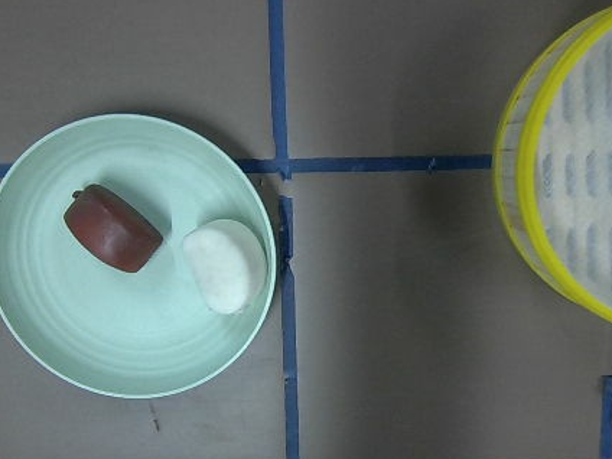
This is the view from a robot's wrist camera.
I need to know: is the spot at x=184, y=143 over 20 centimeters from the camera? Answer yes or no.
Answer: Yes.
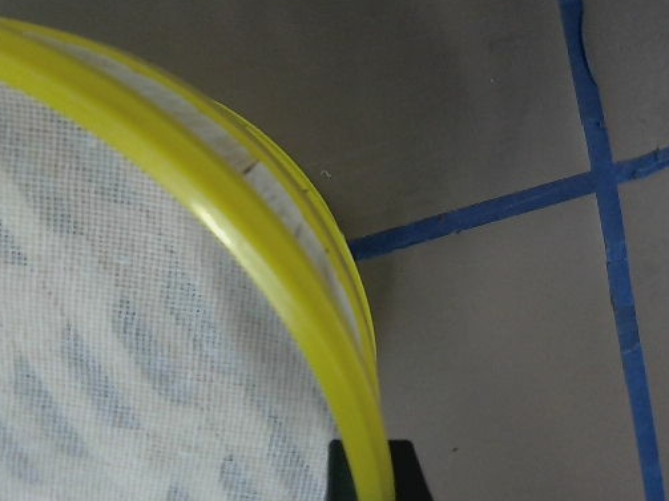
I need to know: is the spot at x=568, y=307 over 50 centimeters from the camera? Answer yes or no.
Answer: No.
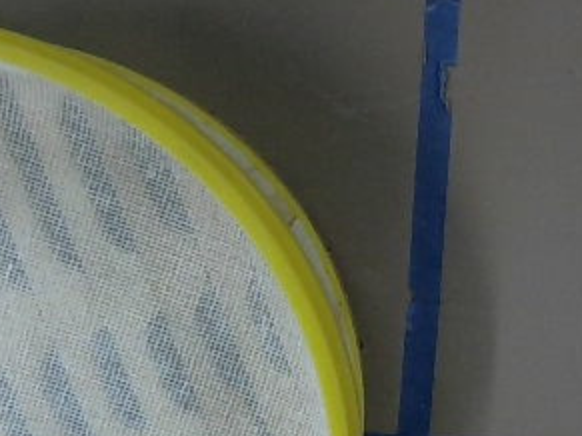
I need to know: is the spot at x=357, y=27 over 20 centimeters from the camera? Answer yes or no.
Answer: Yes.
